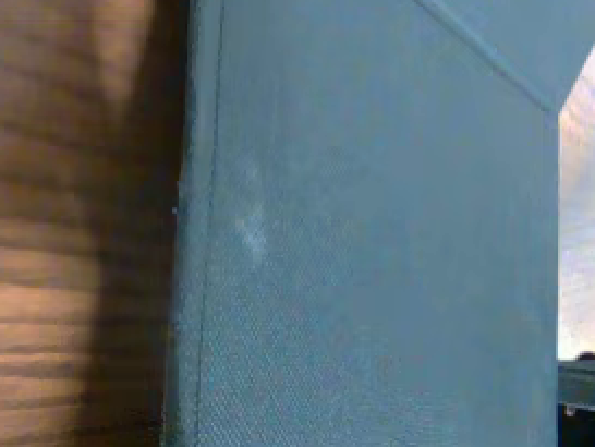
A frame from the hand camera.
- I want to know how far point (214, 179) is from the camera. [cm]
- 12.0 cm.
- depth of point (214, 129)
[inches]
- The depth is 4.7 in.
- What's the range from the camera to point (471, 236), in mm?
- It's about 207 mm away.
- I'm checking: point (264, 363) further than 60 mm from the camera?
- Yes.
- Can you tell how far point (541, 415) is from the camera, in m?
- Point (541, 415) sits about 0.257 m away.
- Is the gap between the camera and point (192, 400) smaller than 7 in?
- Yes.
